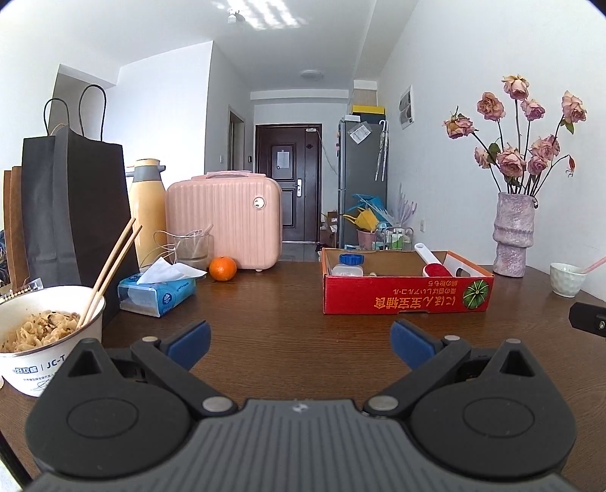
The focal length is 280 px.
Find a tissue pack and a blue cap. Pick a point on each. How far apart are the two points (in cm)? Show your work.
Tissue pack: at (152, 299), depth ≈ 43.1 cm
Blue cap: at (348, 258), depth ≈ 60.0 cm
Difference across the image ≈ 36.0 cm
Depth difference = 60.0 − 43.1 = 16.9 cm
Total distance = √(difference across the image² + depth difference²) = √(36.0² + 16.9²) = 39.8 cm
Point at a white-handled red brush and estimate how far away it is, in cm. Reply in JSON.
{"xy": [434, 268], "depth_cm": 55.9}
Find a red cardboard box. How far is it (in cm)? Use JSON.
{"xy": [398, 287], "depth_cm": 45.9}
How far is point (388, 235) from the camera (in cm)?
218.4
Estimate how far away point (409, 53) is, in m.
1.93
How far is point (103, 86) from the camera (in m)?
2.51
